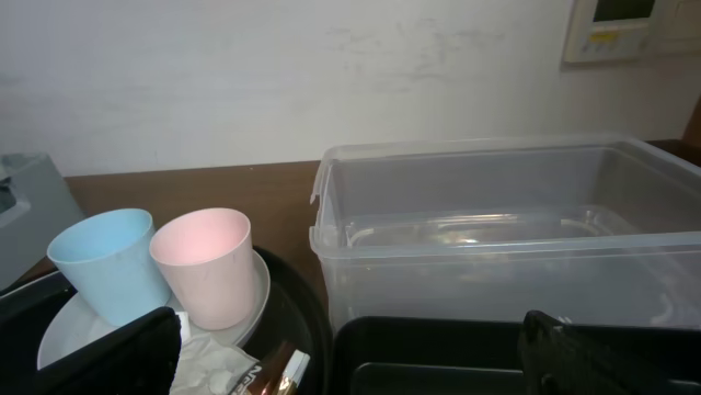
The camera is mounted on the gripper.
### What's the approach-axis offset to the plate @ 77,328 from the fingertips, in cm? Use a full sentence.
The forward offset of the plate @ 77,328 from the gripper's fingertips along the gripper's axis is 16.2 cm.

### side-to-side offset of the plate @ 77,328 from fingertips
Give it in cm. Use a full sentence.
The lateral shift required before the jaws line up with the plate @ 77,328 is 24.1 cm left.

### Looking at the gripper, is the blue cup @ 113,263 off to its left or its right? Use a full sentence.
The side of the gripper that the blue cup @ 113,263 is on is the left.

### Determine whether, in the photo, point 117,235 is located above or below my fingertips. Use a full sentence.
In the photo, point 117,235 is above the fingertips.

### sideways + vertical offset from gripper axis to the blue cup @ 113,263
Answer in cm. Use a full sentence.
Aligning the claw with the blue cup @ 113,263 in the gripper's frame takes 18.2 cm left and 8.9 cm down.

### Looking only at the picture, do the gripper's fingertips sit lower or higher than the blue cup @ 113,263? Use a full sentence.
The gripper's fingertips are lower in the picture.

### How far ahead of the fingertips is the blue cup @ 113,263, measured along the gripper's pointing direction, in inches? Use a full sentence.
Measured along the approach axis, the fingertips are short of the blue cup @ 113,263 by 6.0 in.

